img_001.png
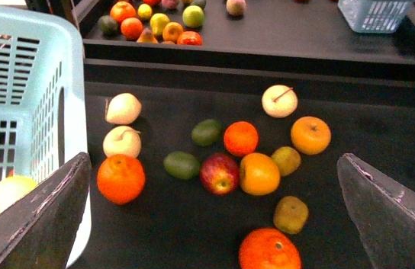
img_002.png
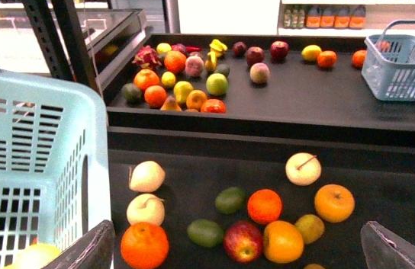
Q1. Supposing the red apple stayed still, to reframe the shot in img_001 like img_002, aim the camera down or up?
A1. up

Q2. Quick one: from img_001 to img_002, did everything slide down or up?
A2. down

